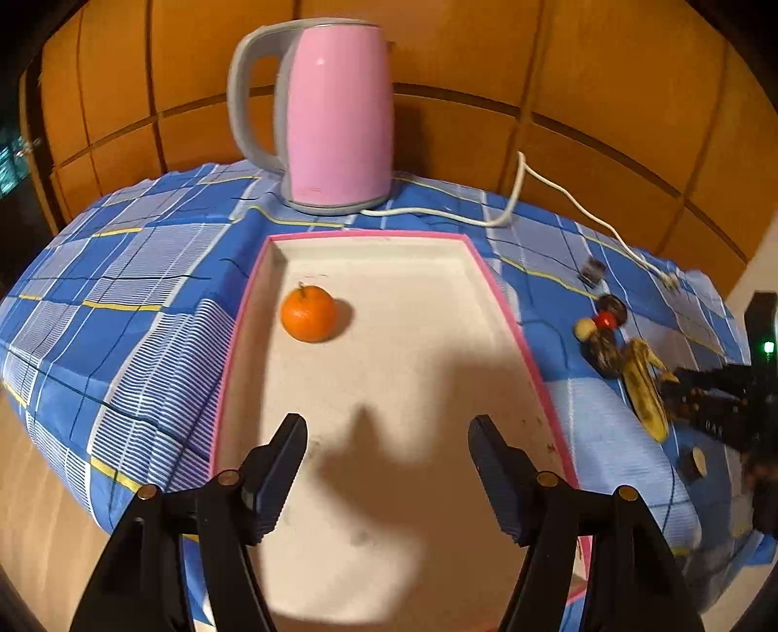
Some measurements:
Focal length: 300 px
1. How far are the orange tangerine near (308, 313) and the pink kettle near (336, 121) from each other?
around 8.6 in
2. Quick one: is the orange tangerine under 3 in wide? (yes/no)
yes
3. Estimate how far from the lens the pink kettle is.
around 9.7 in
